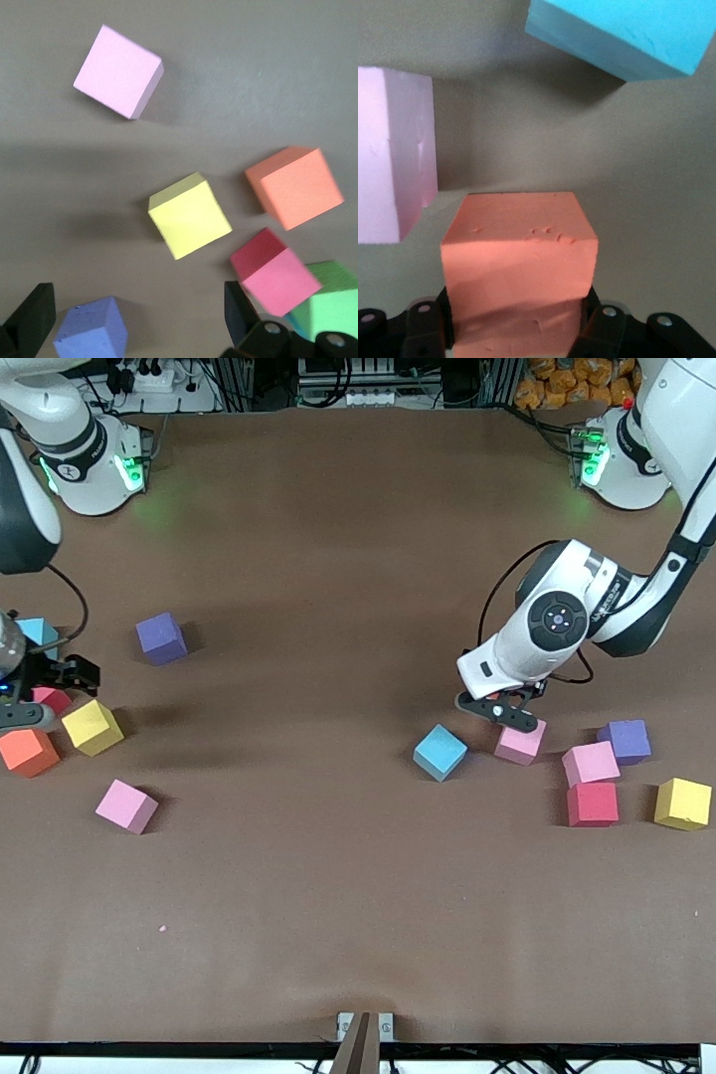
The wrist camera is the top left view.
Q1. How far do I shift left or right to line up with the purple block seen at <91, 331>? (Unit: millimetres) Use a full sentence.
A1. The sideways correction needed to align the end effector with the purple block seen at <91, 331> is 62 millimetres left.

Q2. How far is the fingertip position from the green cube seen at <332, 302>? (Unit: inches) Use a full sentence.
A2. The green cube seen at <332, 302> sits 9.7 inches from the gripper's fingertips.

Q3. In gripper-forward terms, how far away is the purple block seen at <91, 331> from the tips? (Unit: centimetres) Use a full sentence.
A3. In the pointing direction, the distance still to close between the jaws and the purple block seen at <91, 331> is 13.7 centimetres.

